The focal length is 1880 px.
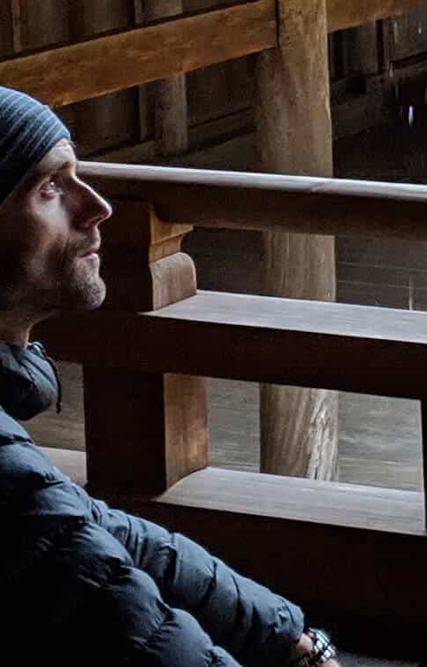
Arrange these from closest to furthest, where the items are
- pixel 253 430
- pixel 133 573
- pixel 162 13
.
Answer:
pixel 133 573
pixel 253 430
pixel 162 13

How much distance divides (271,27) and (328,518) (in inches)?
146

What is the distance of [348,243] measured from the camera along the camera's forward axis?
33.9 ft

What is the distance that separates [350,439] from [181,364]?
15.5 feet

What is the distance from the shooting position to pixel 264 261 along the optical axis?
21.8ft

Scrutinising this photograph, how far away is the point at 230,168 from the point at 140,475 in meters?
8.25

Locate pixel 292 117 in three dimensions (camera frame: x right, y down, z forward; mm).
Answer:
(279, -766, 6649)

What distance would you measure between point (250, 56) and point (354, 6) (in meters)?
0.80

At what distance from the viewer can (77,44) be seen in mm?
6513

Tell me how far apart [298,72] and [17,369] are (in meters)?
4.96

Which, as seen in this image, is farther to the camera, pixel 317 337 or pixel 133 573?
pixel 317 337

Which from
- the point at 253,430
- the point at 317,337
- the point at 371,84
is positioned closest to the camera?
the point at 317,337

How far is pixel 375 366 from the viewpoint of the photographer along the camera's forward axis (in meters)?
3.11

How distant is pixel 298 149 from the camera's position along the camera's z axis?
6.62 metres

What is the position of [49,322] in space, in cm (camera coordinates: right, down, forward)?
(-29, -2, 334)

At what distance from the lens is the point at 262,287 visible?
7924 millimetres

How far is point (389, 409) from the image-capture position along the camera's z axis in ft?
27.2

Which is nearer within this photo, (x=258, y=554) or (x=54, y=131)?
(x=54, y=131)

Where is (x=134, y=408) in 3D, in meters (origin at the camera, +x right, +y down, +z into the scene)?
(-0.14, 0.13, 3.36)

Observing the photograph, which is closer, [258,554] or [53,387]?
[53,387]

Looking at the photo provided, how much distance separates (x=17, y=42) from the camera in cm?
947

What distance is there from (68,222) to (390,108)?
35.9 feet

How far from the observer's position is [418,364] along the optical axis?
3069 millimetres
